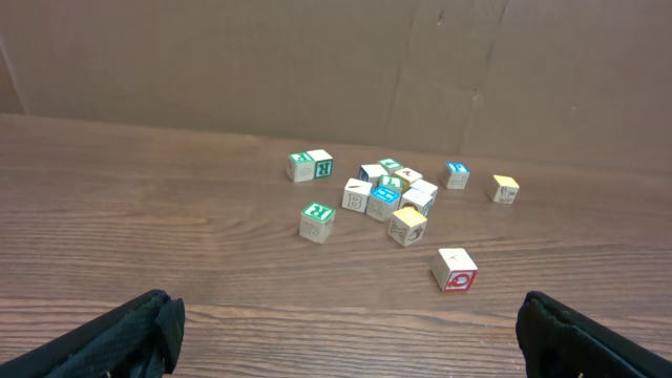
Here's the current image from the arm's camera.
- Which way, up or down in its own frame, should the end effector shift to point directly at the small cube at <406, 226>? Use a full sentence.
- In the end effector's frame, pointing straight at the small cube at <406, 226> requires the gripper to move down.
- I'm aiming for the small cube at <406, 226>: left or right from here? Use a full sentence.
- For alignment with the small cube at <406, 226>, the direction of travel is right.
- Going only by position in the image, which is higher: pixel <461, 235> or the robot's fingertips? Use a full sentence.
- Pixel <461, 235> is higher in the image.
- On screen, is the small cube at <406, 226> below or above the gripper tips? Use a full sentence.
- In the picture, the small cube at <406, 226> is above the gripper tips.
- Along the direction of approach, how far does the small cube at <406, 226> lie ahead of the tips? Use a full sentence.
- The approach-axis offset between the TCP and the small cube at <406, 226> is 25.3 cm.
